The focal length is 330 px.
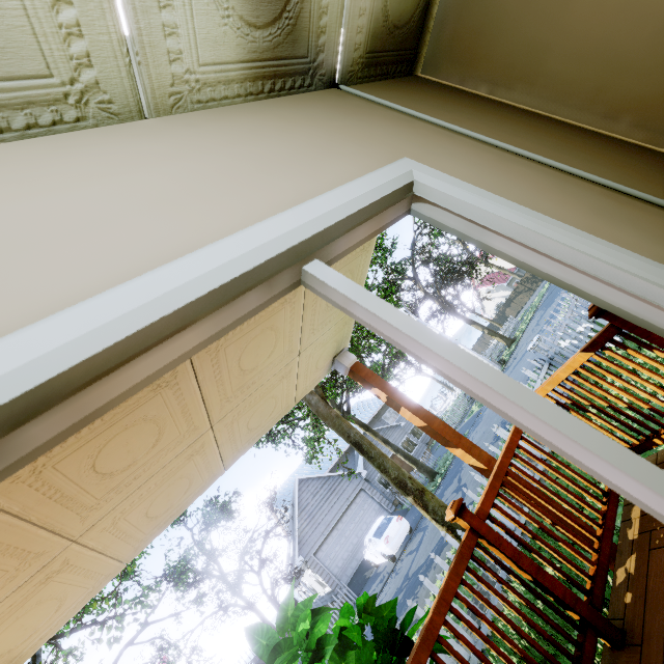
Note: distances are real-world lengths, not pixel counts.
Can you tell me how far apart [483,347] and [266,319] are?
5484 cm

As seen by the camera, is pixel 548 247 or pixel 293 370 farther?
pixel 293 370

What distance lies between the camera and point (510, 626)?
75.6 inches

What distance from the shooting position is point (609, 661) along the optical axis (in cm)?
191

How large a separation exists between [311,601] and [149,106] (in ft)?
14.0

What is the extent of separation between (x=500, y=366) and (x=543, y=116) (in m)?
24.8

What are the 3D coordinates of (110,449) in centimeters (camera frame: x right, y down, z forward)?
(-121, 65, 182)

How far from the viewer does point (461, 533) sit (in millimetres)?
5398

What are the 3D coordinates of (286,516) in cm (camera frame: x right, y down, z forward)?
(-414, 1691, 3048)

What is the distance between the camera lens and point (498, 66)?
192 centimetres

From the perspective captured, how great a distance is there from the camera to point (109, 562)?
98.0 inches

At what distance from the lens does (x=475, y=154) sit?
1.28 m

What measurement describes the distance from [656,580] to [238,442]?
121 inches

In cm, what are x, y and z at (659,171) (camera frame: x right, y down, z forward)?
(141, -69, 143)

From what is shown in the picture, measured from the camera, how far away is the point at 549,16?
5.57ft

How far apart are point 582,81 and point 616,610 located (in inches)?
122

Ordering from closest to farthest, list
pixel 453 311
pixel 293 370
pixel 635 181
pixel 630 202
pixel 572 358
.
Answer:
pixel 630 202
pixel 635 181
pixel 572 358
pixel 293 370
pixel 453 311

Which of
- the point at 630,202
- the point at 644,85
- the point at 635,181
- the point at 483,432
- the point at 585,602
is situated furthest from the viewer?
the point at 483,432

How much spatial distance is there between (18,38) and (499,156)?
1.49m

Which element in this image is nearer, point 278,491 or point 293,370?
point 293,370

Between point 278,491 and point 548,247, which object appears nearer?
point 548,247

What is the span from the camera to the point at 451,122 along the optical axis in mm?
1519

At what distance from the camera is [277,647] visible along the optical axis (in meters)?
3.17
